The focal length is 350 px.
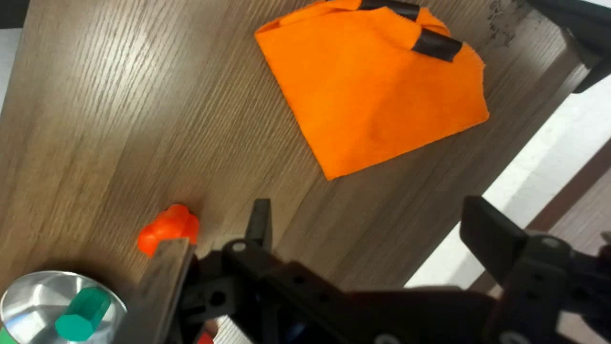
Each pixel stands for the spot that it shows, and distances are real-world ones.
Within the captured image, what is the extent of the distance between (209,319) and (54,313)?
40.6 cm

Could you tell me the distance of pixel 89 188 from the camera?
353 mm

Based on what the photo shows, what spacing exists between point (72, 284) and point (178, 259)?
36.8 cm

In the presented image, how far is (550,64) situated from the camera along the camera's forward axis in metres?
0.325

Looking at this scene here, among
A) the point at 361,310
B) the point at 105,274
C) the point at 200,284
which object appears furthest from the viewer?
the point at 105,274

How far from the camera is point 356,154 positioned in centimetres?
34.7

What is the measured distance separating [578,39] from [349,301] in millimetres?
360

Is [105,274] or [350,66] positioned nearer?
[350,66]

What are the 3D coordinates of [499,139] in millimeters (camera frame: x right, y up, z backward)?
(194, 34, -355)

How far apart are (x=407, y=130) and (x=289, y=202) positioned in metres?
0.142

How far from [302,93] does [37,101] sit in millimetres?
238

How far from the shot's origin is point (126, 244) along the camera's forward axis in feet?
1.251

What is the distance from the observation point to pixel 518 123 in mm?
348

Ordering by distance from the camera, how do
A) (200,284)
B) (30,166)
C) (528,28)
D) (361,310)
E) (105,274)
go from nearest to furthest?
(361,310), (200,284), (528,28), (30,166), (105,274)

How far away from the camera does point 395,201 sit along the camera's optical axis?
1.243 feet

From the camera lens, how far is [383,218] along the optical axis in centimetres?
38.7

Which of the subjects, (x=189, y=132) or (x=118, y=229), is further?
(x=118, y=229)

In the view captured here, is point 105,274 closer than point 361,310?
No

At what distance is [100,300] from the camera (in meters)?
0.389

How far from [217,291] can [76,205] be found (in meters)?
0.323

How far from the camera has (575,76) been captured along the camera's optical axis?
330 millimetres

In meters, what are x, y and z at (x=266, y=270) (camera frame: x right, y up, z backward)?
(-0.012, -0.029, -0.103)

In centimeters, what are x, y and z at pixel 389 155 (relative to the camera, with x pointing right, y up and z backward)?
(8.2, 1.8, -35.0)
